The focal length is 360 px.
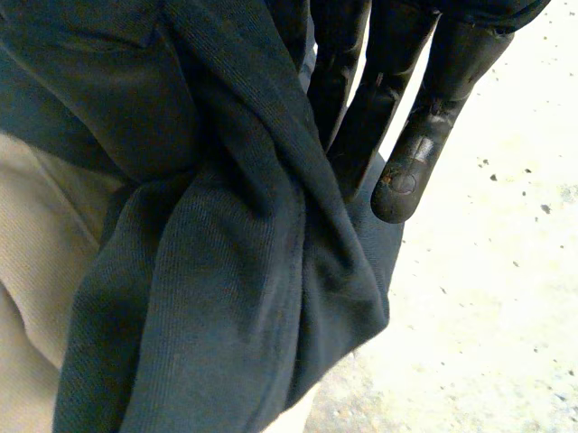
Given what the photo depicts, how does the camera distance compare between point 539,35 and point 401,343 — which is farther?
point 401,343

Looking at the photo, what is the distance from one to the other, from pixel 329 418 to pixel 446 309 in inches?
10.76

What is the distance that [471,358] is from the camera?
1.667 feet

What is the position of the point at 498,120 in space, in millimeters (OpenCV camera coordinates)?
(274, -120, 453)

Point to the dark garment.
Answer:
(209, 271)

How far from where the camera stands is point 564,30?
0.418 m

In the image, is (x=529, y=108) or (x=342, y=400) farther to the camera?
(x=342, y=400)

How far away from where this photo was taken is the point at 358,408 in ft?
1.885

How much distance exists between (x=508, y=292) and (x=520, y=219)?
10.2 centimetres

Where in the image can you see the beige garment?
(36, 262)

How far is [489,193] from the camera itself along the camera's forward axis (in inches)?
18.48

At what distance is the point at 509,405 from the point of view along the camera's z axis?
50.2 centimetres

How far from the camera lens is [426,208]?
497 mm

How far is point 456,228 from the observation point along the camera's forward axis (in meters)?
0.489

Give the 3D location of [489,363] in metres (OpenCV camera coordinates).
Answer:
(0.289, 0.213, 0.502)

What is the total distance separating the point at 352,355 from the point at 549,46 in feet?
1.630

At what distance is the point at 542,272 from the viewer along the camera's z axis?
46.4 cm

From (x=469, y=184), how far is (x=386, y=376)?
31.7 centimetres
